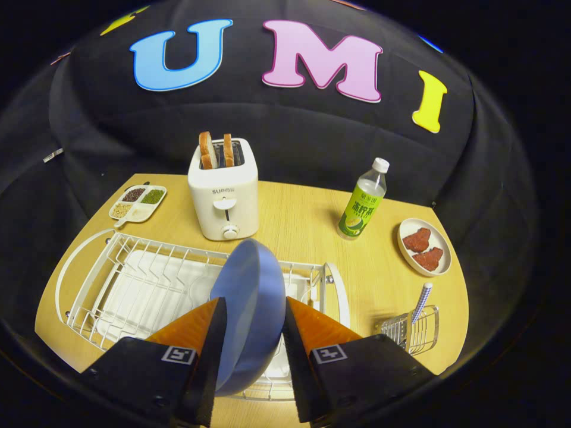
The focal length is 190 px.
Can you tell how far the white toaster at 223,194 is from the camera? In this image, the depth of the white toaster at 223,194 is roughly 12.0 inches.
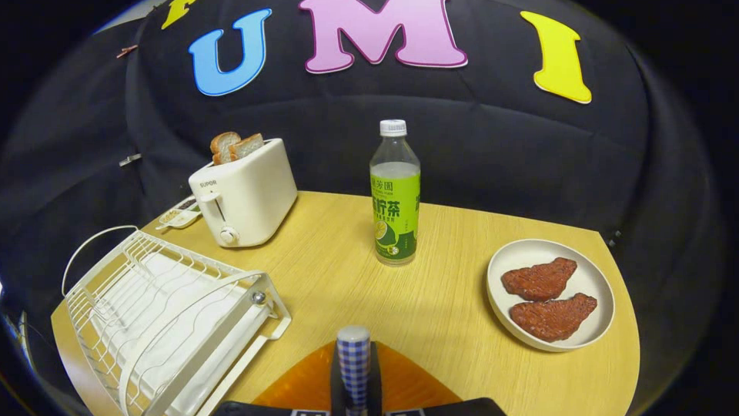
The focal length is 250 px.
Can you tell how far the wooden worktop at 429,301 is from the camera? In this image, the depth of the wooden worktop at 429,301 is roughly 10.8 inches.
